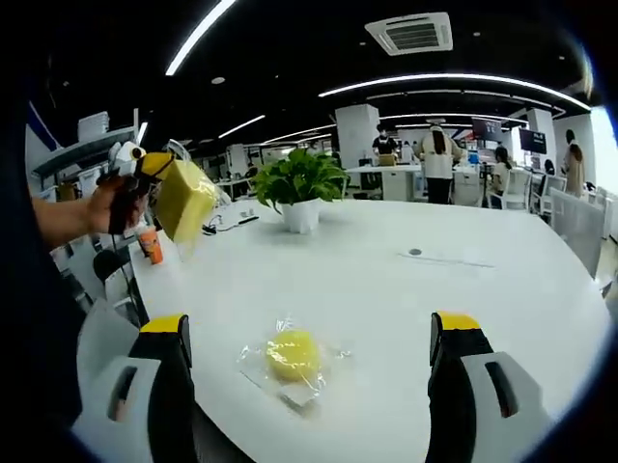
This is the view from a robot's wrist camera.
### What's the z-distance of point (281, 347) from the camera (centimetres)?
The depth is 25.7 cm.

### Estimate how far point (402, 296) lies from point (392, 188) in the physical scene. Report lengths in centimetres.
Close to 292.0 cm.

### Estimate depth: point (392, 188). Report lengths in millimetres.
It's 2969 mm away.

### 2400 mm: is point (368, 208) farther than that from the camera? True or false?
false

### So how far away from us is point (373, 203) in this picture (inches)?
42.4 in, roughly.

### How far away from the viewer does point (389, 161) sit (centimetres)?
About 361.1 cm from the camera.

